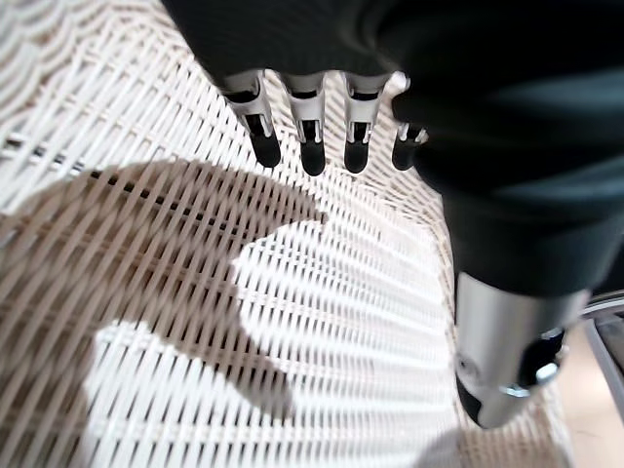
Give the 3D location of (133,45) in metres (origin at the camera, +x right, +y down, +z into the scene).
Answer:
(-0.082, -0.091, 0.135)

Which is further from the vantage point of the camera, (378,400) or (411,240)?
(411,240)

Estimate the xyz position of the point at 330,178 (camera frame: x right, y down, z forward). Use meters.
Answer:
(0.007, -0.049, 0.204)

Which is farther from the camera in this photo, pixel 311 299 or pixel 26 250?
pixel 311 299

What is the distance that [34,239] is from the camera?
0.314ft

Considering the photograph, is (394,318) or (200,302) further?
(394,318)

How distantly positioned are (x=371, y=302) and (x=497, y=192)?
0.151 meters

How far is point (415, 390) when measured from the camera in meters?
0.193

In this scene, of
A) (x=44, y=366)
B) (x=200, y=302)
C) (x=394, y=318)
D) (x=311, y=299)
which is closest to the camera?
(x=44, y=366)

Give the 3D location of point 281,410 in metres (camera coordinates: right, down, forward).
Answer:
(-0.016, 0.068, 0.131)

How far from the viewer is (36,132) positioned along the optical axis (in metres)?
0.103

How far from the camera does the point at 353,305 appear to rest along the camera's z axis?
18.2 cm

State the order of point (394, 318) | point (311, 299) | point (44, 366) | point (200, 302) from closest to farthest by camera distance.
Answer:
point (44, 366) → point (200, 302) → point (311, 299) → point (394, 318)

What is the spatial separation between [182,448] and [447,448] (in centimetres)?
16.8

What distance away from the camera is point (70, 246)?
0.101 meters

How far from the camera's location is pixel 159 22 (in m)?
0.146

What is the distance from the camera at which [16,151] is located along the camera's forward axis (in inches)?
3.87

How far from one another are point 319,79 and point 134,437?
0.125 m

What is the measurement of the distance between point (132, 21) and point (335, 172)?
130 millimetres

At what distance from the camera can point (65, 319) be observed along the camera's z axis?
3.72 inches

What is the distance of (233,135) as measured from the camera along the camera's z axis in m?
0.159

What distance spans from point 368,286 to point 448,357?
9.4 centimetres

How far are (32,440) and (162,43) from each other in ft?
0.535
